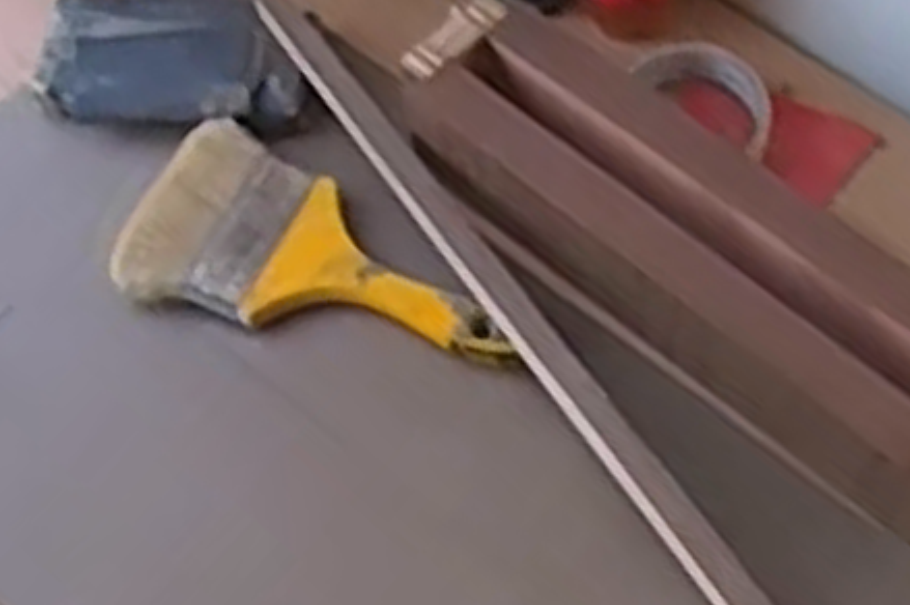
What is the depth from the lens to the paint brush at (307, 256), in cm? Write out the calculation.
Edge pixels: (109, 261), (516, 356)
Physical span across the line of sight ~ 22.5 cm
Span in pixels = sqrt((516 - 109)**2 + (356 - 261)**2) = 418 px
Focal length ~ 1620 px
Distance = focal length * physical span / span in pixels = 1620 * 22.5 / 418 = 87.2 cm
